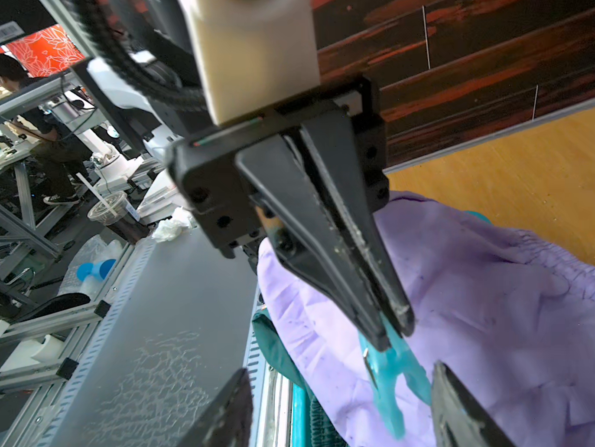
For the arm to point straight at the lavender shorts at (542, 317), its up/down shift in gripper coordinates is 7.2 cm down.
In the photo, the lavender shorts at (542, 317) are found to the right of the gripper.
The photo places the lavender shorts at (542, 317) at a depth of 21.6 cm.
